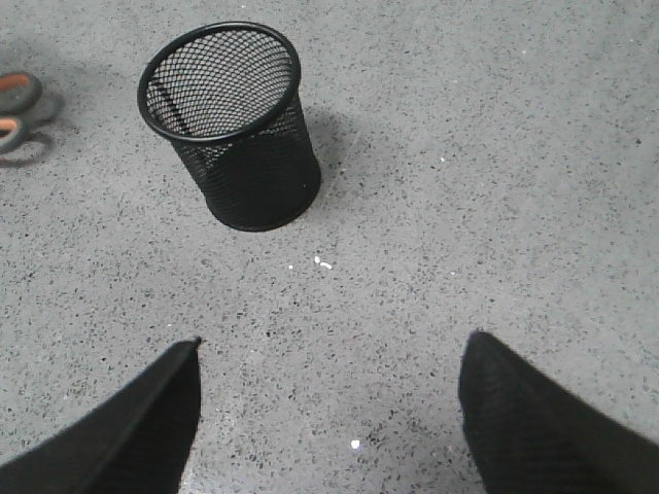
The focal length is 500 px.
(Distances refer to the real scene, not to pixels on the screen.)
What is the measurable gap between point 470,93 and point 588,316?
0.18 m

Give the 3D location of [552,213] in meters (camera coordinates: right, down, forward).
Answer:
(0.135, -0.014, 0.314)

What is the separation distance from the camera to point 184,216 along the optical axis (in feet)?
1.14

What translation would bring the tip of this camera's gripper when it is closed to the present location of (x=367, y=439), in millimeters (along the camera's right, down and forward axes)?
(17, 74, 145)

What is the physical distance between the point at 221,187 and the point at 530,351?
196mm

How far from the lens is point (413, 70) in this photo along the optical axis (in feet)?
1.28

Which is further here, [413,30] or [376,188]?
[413,30]

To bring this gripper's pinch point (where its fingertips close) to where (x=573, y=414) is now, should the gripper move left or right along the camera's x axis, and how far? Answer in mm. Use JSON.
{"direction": "right", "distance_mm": 36}

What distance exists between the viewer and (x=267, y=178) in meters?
0.29

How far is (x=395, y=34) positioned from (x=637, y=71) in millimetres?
180

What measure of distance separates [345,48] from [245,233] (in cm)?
18.3

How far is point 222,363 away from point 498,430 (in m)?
0.22

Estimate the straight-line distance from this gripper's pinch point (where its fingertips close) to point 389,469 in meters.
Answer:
0.16

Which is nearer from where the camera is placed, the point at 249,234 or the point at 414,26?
the point at 249,234

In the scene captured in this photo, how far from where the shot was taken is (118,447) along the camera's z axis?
0.237 feet

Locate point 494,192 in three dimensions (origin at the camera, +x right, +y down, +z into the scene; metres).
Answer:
(0.104, -0.028, 0.326)

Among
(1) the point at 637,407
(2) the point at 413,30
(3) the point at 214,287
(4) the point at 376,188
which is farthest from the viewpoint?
(2) the point at 413,30

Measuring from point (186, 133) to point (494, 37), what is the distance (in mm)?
249

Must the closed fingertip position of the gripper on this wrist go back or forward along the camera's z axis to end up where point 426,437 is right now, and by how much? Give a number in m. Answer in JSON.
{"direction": "forward", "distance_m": 0.142}

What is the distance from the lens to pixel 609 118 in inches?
13.54

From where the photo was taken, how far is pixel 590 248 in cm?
29.9

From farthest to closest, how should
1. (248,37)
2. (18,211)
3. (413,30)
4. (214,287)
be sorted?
(413,30)
(18,211)
(214,287)
(248,37)

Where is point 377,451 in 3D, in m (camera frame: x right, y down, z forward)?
(0.022, 0.110, 0.259)

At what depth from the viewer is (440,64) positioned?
391mm

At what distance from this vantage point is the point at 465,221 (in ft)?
1.04

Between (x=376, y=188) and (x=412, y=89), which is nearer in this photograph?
(x=376, y=188)

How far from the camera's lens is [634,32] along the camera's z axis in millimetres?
381
